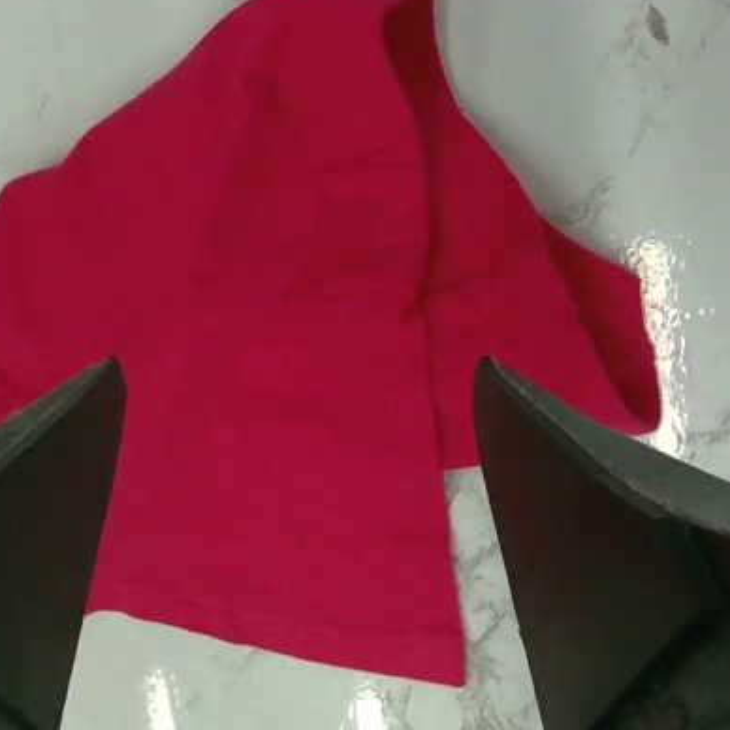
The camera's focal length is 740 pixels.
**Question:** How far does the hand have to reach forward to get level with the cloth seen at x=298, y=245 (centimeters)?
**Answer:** Approx. 9.8 centimeters.

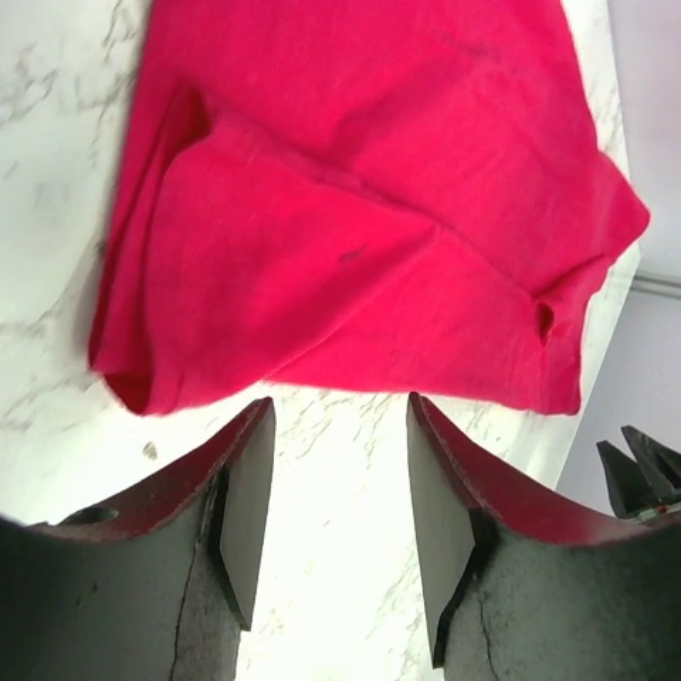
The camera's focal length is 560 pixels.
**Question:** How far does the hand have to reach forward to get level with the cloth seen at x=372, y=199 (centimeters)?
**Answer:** Approx. 16.7 centimeters.

